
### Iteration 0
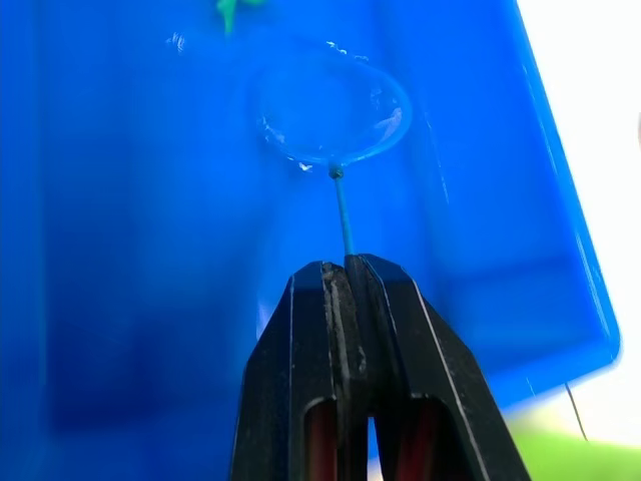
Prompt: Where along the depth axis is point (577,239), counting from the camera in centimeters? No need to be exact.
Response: 15cm

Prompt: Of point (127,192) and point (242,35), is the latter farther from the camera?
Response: yes

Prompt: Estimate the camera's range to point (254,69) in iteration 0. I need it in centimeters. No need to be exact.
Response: 18cm


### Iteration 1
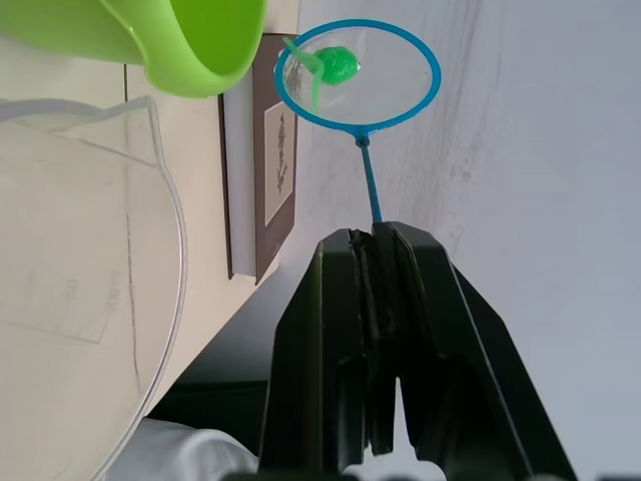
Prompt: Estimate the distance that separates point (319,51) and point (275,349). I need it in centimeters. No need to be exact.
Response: 17cm

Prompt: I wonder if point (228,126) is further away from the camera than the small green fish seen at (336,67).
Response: yes

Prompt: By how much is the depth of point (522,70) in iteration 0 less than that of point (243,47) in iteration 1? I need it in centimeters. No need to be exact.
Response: 4cm

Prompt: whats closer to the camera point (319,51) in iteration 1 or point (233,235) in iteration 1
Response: point (319,51) in iteration 1

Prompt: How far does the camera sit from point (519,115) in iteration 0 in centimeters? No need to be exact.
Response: 16cm

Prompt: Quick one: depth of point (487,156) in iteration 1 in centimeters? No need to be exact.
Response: 62cm

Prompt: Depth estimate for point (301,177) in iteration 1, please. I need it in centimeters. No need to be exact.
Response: 68cm

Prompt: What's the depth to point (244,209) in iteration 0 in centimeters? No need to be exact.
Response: 16cm

